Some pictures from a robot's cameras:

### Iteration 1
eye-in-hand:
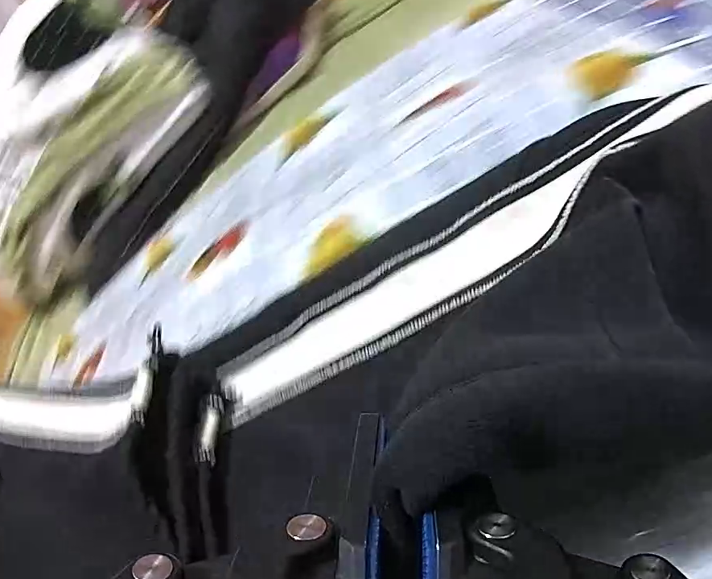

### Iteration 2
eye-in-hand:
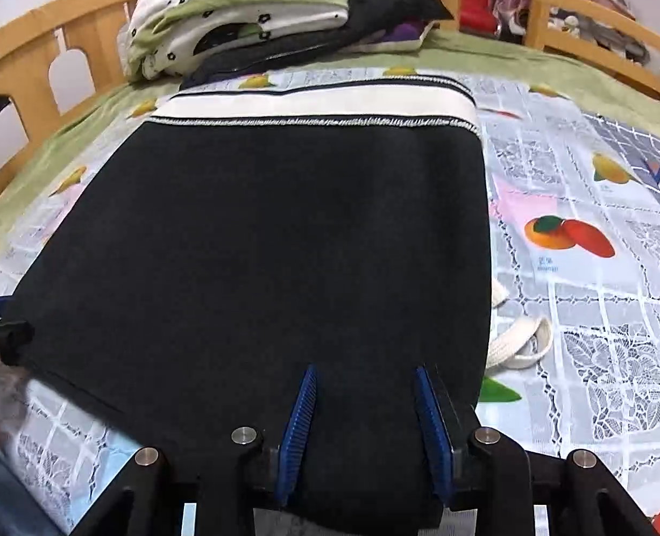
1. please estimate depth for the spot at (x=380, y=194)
16.8 centimetres
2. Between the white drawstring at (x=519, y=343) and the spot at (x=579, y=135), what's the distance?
37.0 centimetres
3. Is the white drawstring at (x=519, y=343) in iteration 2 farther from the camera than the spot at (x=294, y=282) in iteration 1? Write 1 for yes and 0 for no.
0
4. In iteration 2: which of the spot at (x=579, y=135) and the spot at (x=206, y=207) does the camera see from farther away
The spot at (x=579, y=135)
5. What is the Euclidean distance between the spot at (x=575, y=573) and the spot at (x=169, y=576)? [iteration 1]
6.6 centimetres
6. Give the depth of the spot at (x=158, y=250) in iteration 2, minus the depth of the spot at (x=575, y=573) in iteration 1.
12.1 centimetres
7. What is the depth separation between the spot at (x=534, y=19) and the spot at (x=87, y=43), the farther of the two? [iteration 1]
19.7 centimetres
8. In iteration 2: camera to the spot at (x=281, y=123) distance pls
22.5 centimetres
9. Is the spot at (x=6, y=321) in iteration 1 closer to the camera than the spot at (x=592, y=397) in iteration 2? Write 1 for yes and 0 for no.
0
